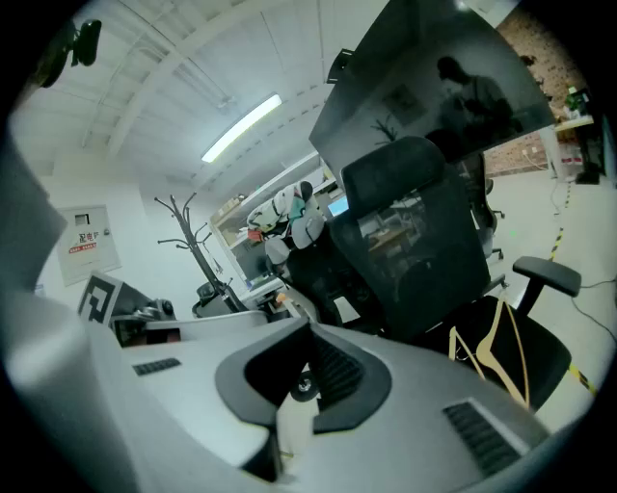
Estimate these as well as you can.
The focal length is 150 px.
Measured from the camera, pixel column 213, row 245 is 2.0 m away.
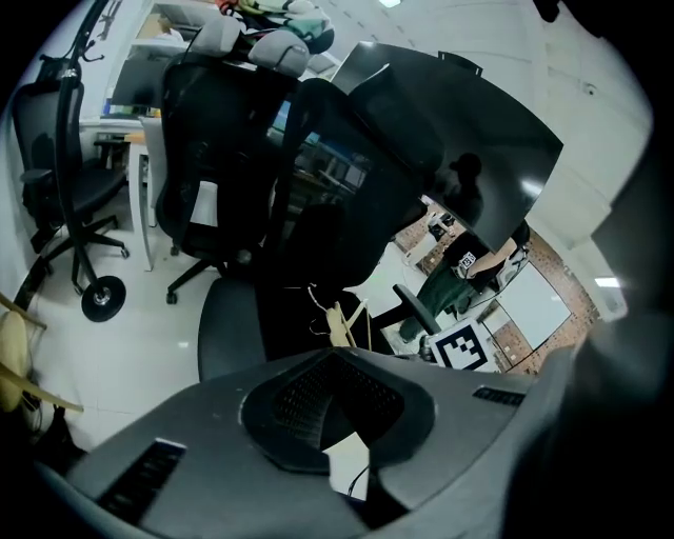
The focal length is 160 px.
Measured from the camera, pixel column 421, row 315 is 0.5 m away.
